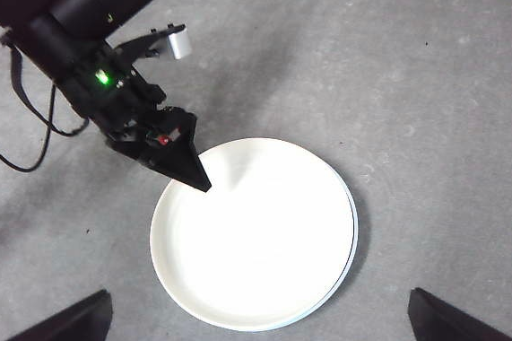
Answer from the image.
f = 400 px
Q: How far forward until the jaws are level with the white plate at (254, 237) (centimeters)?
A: 28.4cm.
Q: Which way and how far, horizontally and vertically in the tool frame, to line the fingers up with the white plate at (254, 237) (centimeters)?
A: Left 0.7cm, then down 11.5cm.
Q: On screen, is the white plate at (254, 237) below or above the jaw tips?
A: Above.
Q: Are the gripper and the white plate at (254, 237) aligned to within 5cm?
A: Nope.
